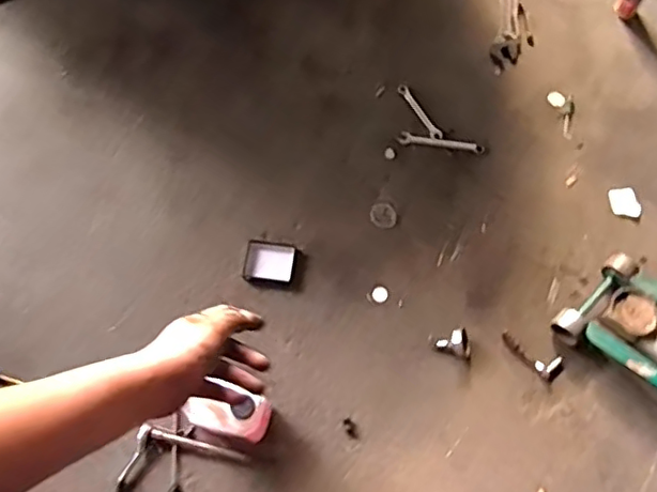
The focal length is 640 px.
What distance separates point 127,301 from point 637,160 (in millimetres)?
1317

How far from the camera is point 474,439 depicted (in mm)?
1402

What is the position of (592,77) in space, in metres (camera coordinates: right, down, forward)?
(0.715, -0.456, 1.730)

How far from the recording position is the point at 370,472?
1.400 meters

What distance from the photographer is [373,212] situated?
160.1 cm

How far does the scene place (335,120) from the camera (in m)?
1.718

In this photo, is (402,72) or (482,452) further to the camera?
(402,72)

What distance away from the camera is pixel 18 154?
160.4 cm

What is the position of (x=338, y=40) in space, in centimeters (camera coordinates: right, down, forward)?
(2.8, -57.3, 178.3)

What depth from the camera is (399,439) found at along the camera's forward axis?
4.655 ft

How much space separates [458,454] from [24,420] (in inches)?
43.77

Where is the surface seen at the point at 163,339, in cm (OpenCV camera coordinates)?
(-14.9, 8.5, 57.2)

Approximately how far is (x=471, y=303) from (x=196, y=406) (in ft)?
2.203

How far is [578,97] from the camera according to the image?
1.695 meters

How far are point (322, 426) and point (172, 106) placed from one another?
0.951 meters

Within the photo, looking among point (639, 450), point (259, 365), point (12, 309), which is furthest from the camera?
point (12, 309)

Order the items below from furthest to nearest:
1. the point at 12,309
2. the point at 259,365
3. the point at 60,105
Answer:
the point at 60,105, the point at 12,309, the point at 259,365

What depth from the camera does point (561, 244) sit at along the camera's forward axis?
153.4 centimetres

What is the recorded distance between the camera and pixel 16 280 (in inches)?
60.26

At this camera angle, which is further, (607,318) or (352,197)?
(352,197)

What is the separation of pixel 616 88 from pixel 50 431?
1.671 meters

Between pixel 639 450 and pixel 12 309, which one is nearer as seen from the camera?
pixel 639 450

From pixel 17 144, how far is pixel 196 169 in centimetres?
44.9
